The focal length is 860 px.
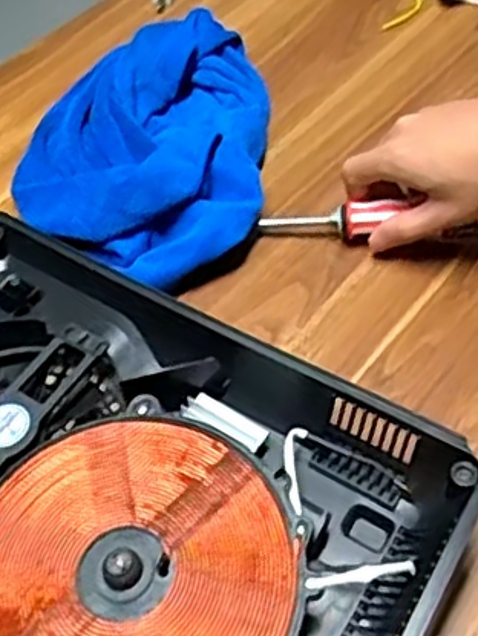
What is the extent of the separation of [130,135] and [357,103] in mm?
185

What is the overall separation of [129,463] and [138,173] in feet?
0.649

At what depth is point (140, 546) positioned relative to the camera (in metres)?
0.406

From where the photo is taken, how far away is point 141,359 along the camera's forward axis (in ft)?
1.641

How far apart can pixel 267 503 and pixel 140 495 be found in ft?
0.199

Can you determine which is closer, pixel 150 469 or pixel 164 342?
pixel 150 469

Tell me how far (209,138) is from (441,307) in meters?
0.192

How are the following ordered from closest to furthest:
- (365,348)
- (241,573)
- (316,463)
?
(241,573), (316,463), (365,348)

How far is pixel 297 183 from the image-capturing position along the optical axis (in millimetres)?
610

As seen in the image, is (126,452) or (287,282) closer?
(126,452)

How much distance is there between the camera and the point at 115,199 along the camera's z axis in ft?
1.788

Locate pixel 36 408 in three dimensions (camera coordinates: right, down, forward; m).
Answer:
(-0.107, 0.046, 0.460)

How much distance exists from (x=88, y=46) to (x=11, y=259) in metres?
0.286

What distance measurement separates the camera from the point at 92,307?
52.2 cm

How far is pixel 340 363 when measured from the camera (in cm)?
52.1

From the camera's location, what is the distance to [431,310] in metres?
0.534

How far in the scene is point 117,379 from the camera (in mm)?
499

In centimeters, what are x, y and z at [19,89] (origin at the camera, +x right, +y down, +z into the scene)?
(-18.5, -19.2, 70.8)

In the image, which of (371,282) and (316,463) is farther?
(371,282)

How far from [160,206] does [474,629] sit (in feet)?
0.971

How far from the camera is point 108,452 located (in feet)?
1.427

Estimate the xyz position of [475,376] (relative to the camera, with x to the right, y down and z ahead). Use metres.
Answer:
(0.139, 0.033, 0.510)

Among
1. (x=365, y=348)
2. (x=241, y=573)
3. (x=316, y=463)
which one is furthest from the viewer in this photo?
(x=365, y=348)
